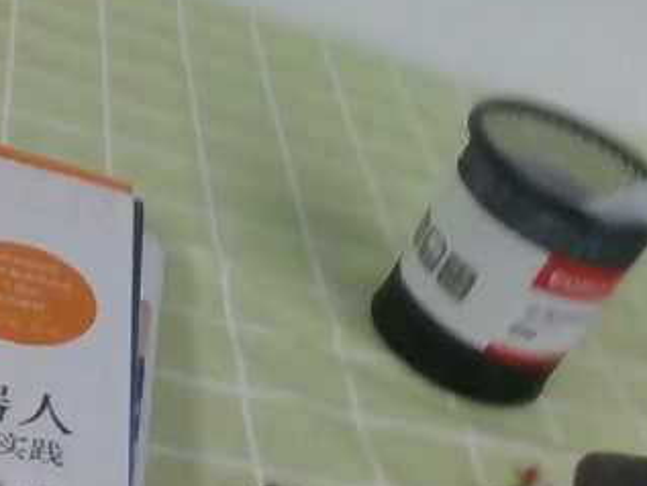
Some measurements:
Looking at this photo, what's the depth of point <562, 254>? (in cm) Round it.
48 centimetres, roughly.
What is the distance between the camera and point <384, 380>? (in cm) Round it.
The depth is 50 centimetres.
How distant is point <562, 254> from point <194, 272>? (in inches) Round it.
They're about 6 inches apart.
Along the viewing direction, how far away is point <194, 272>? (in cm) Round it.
50 centimetres from the camera.
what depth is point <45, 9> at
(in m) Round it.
The camera is 0.65 metres from point <45, 9>.
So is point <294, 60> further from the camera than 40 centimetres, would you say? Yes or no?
Yes.
